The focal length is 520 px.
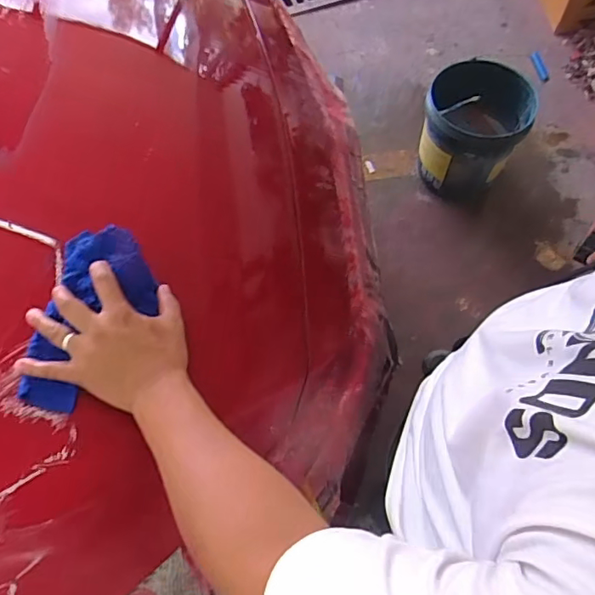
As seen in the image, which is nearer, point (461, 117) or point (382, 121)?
point (461, 117)

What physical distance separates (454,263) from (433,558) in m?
1.519

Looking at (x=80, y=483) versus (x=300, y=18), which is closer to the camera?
(x=80, y=483)

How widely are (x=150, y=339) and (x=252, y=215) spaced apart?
114.2 centimetres

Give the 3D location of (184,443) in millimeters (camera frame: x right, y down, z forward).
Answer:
(-97, 125, 450)

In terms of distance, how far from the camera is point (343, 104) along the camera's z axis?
3.489ft

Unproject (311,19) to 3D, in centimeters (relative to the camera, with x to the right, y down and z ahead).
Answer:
(5.8, -116.1, 218.8)

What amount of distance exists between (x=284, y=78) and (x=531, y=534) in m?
0.863

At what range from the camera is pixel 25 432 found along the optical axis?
1.730ft

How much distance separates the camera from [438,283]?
5.434ft

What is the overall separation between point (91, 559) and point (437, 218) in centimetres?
149.4

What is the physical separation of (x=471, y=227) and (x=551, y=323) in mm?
1445

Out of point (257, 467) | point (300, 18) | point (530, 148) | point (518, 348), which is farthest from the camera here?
point (300, 18)

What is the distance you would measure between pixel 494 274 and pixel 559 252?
0.246m

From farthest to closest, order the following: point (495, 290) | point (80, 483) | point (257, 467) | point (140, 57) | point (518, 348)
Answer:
1. point (495, 290)
2. point (140, 57)
3. point (80, 483)
4. point (257, 467)
5. point (518, 348)

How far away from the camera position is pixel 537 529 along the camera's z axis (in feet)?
0.712

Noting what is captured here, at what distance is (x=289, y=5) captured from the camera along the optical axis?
2.182m

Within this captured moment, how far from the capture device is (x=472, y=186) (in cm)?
177.5

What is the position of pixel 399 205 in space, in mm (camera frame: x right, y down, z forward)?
(338, -304, 1729)

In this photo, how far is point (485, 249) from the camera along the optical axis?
1.734 m

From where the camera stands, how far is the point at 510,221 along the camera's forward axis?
5.832 feet

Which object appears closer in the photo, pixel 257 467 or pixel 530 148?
pixel 257 467

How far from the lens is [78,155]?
1.443m
